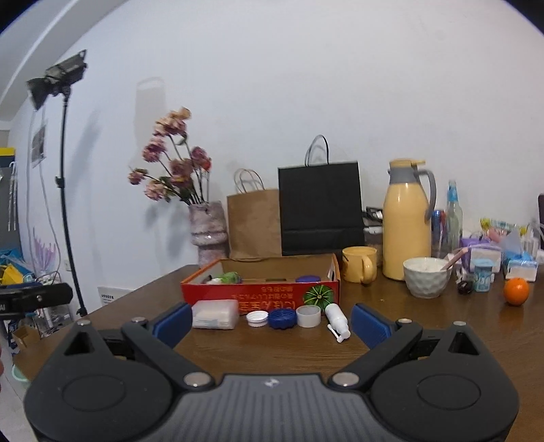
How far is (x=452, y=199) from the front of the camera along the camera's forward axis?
67.8 cm

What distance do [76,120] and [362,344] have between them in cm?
185.0

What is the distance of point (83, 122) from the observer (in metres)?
1.087

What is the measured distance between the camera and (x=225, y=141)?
894 mm

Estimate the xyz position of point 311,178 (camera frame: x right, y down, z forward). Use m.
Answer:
(0.115, -0.199, 0.738)

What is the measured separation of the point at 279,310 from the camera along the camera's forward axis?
18.14 inches

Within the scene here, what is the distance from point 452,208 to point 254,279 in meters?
0.687

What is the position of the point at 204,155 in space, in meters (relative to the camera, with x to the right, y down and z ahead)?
(-0.214, -0.277, 0.734)

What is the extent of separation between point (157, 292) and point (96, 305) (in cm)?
105.5

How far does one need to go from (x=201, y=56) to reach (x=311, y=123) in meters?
0.602

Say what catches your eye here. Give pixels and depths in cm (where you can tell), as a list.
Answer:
- spray bottle [336, 321]: 39.3 cm
- red box [260, 294]: 47.9 cm
- clear plastic case [215, 313]

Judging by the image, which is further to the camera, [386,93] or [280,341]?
[386,93]

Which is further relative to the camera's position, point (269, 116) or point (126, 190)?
point (126, 190)

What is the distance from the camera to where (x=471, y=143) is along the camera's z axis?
652mm

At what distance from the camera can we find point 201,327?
445mm

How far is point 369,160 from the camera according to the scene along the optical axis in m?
0.778

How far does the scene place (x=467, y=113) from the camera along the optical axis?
2.065 feet

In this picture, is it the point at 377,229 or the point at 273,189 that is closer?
the point at 377,229
